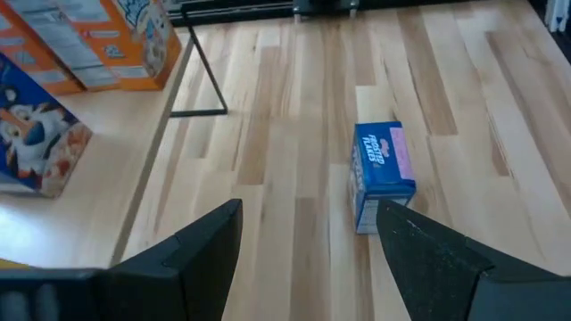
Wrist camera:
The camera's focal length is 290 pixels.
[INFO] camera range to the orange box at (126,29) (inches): 9.6
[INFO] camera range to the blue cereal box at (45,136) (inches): 9.0
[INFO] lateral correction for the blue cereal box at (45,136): left
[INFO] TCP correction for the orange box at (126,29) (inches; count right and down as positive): [-5.8, -3.1]
